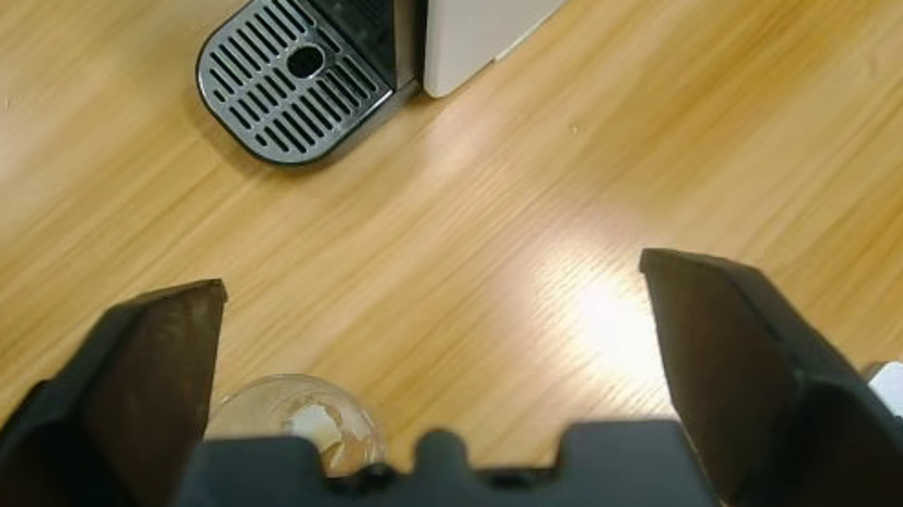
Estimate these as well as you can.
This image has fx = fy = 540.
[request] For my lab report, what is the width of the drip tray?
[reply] roughly 0.083 m
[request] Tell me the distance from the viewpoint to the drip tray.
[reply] roughly 0.272 m
